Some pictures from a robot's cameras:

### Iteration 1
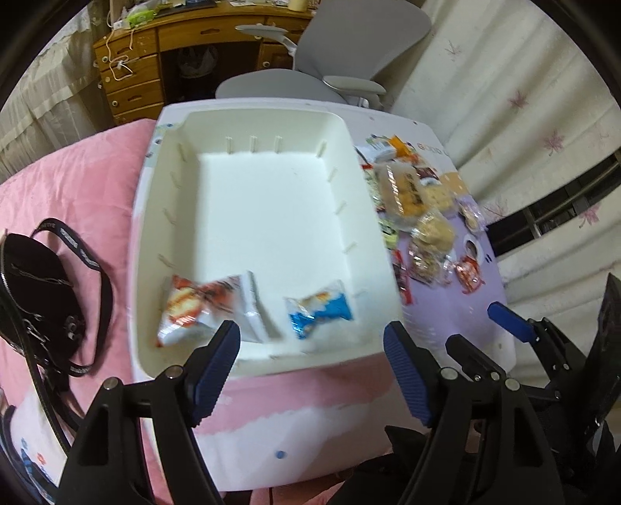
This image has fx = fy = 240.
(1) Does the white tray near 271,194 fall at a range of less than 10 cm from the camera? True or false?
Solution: False.
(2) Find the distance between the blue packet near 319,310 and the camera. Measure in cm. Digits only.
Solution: 26.3
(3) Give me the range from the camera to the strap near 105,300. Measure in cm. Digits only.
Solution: 30.7
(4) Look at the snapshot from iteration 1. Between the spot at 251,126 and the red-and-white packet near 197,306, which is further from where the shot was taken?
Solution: spot at 251,126

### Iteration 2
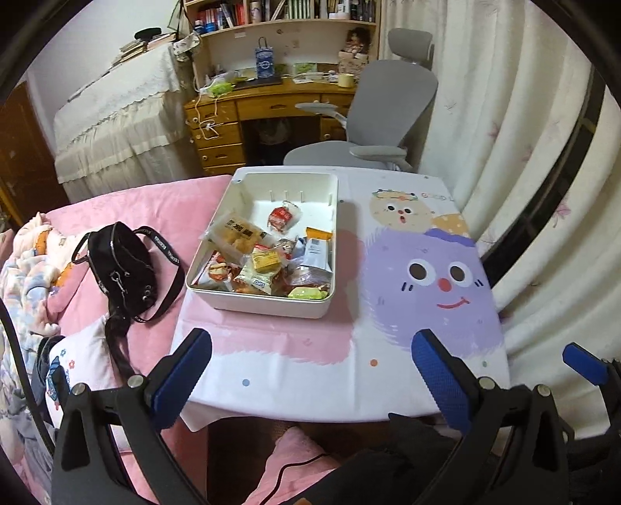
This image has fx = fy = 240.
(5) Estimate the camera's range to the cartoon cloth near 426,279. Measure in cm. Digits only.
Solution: 45.2
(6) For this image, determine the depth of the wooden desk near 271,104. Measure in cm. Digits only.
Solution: 114.5
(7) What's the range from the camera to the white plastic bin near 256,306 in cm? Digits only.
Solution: 38.1
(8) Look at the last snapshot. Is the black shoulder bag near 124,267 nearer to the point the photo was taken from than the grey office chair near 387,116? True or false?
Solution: True.
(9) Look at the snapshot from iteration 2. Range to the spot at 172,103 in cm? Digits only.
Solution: 109.1
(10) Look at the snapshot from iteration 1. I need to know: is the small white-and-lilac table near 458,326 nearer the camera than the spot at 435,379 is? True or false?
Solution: False.
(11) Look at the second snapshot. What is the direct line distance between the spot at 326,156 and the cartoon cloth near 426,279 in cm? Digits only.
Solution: 84.6
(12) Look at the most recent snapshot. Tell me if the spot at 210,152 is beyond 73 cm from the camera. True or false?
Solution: True.
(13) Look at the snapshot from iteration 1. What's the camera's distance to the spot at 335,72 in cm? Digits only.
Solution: 66.4
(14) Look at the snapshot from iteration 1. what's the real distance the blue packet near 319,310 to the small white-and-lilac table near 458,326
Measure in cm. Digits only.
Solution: 25.2
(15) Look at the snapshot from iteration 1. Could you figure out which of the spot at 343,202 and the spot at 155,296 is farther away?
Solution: spot at 343,202
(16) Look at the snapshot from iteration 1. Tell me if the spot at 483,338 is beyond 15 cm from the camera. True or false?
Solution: True.
